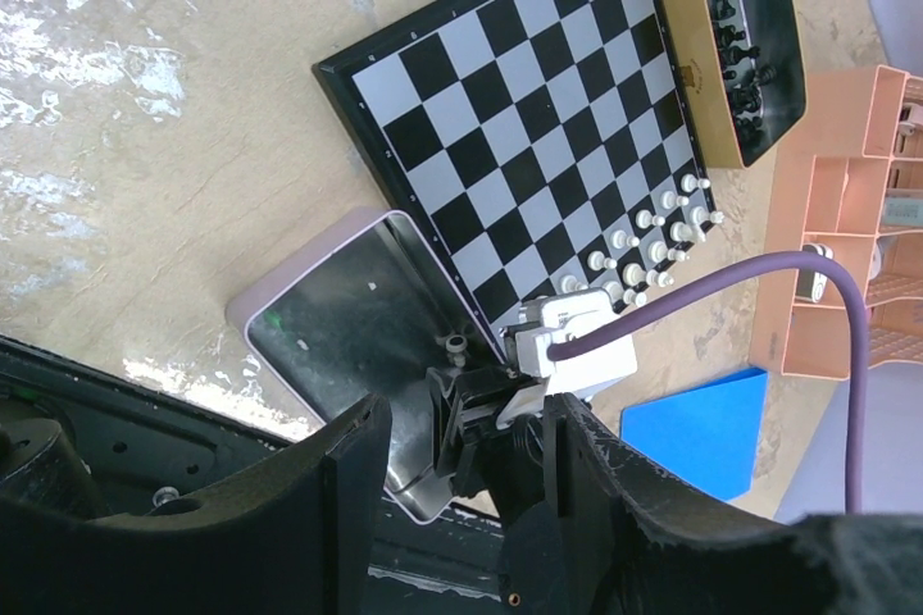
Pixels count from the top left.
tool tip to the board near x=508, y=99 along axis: 28cm
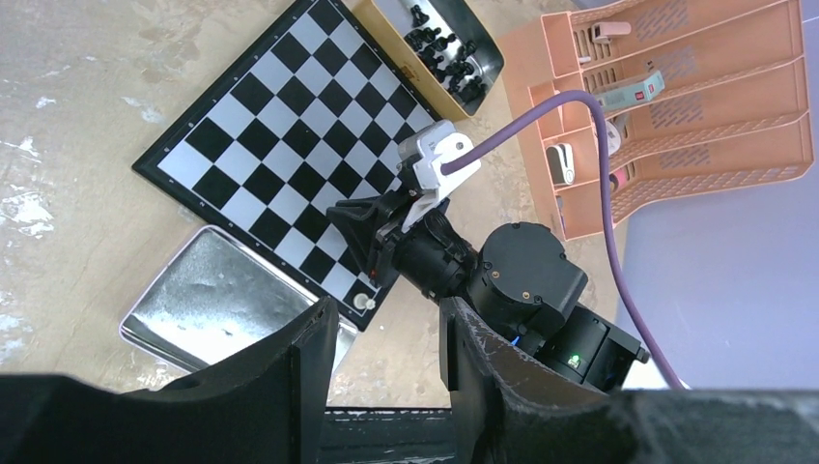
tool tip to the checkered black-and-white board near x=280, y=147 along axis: 27cm
